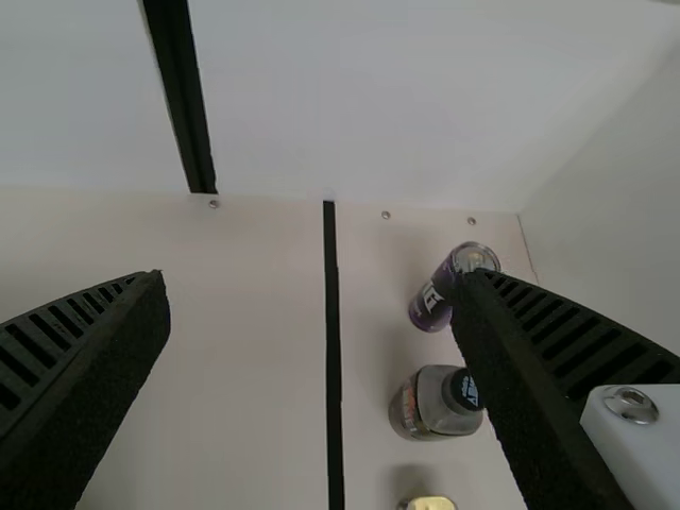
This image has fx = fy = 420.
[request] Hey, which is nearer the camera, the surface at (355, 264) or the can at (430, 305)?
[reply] can at (430, 305)
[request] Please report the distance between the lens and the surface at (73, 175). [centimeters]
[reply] 56.6
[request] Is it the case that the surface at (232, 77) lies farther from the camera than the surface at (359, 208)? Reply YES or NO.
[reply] NO
